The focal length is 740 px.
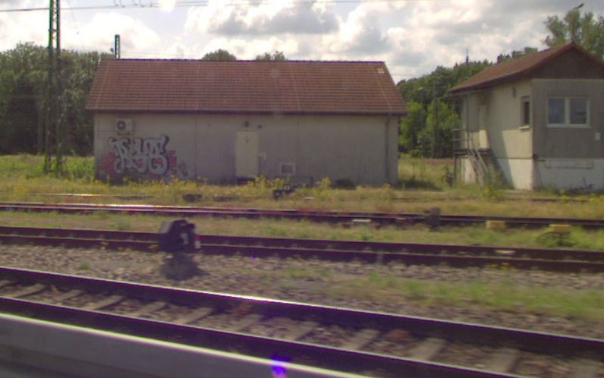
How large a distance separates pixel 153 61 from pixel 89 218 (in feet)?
76.7

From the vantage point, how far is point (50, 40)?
40737 mm

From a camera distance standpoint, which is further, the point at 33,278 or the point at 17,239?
the point at 17,239

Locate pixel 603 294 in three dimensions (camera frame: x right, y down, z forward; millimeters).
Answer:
(3540, 1182, 9449)

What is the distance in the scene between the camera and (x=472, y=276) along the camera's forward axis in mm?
11246

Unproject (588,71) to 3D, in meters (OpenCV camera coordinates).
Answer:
(12.13, -4.87, 33.30)

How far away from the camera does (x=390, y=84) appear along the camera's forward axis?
131ft

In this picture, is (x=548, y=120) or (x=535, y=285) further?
(x=548, y=120)

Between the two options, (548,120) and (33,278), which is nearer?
(33,278)

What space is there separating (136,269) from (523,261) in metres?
6.40

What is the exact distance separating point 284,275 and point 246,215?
9.41 meters

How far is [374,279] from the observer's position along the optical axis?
398 inches

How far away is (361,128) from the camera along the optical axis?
37.8 m

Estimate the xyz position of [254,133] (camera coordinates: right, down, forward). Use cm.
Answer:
(-239, -268, 3705)

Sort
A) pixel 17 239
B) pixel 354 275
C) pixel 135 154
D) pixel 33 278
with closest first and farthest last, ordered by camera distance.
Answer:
1. pixel 33 278
2. pixel 354 275
3. pixel 17 239
4. pixel 135 154

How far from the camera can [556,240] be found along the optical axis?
48.6 ft

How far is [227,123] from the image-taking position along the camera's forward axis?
36.9m

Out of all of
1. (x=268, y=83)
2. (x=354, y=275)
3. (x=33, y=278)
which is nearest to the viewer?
(x=33, y=278)

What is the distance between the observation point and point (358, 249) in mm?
13643

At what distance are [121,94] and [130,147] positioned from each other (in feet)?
9.05

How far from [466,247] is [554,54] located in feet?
68.7

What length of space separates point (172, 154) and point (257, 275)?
1066 inches

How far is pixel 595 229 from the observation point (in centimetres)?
1835
